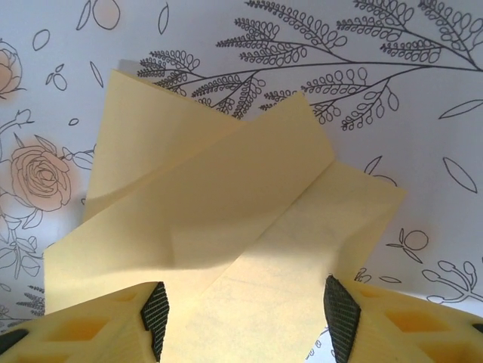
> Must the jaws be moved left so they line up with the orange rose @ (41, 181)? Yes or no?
Yes.
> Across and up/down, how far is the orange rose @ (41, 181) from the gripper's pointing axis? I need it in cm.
To line the gripper up with the orange rose @ (41, 181) in its own frame, it should move 7.9 cm to the left and 2.4 cm up.
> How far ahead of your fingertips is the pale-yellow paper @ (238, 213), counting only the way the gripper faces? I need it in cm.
Around 1.3 cm to go.
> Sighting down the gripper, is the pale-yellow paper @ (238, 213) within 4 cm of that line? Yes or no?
Yes.
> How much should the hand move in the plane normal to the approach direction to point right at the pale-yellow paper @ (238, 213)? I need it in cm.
Shift 0.3 cm to the left and 2.2 cm up.
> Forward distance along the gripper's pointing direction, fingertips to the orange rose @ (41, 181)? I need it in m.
Estimated 0.032 m.
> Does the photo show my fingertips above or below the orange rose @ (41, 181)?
In the photo, the fingertips are below the orange rose @ (41, 181).
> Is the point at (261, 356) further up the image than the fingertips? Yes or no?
No.
